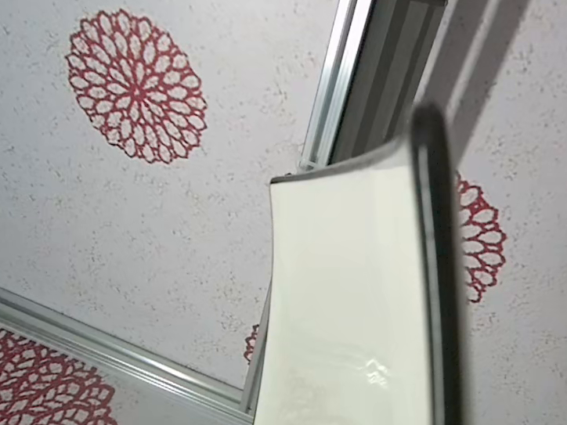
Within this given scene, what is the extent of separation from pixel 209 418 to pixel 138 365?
0.442ft

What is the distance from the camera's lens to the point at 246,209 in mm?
682

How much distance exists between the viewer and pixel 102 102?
68.1 cm

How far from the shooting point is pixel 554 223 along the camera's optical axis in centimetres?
53.1

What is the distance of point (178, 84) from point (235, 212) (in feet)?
0.516

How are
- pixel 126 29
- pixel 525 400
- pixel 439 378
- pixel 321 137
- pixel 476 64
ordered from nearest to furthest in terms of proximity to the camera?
pixel 439 378 < pixel 476 64 < pixel 321 137 < pixel 126 29 < pixel 525 400

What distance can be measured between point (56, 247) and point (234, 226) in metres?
0.293

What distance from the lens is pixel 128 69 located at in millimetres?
643

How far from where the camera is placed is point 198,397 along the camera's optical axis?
0.868 meters

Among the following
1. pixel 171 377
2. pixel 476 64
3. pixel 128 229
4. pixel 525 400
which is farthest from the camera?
pixel 171 377

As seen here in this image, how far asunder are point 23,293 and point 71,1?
1.568 ft

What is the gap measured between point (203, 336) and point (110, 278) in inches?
5.99

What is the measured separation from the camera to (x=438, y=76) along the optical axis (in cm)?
50.8

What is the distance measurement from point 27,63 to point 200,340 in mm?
409

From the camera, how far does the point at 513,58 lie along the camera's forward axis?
1.544ft

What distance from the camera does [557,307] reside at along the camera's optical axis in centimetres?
57.8

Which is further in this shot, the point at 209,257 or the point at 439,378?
the point at 209,257

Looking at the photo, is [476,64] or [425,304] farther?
[476,64]

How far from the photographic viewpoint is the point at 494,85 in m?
0.490

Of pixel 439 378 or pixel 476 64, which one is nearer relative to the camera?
pixel 439 378

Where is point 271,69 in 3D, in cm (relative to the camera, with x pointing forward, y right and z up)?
(57.3, -0.7, 14.3)

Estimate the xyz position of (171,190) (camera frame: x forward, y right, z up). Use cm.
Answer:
(71.2, -13.0, 2.7)

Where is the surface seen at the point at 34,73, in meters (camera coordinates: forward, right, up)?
(0.698, -0.277, 0.153)
